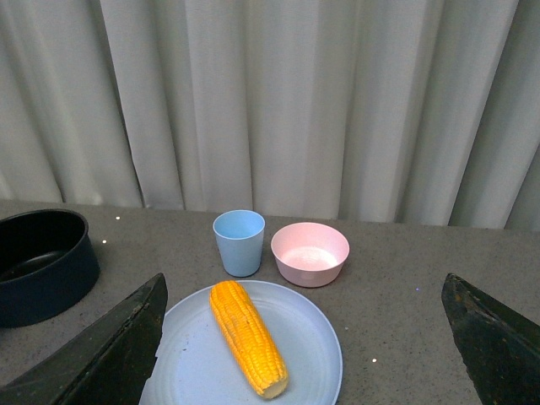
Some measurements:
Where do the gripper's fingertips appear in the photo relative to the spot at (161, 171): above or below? Below
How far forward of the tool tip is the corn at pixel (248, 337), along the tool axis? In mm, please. About 169mm
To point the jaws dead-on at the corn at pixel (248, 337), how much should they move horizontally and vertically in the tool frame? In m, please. Left: 0.033m, down: 0.238m
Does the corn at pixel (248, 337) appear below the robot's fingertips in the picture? Yes
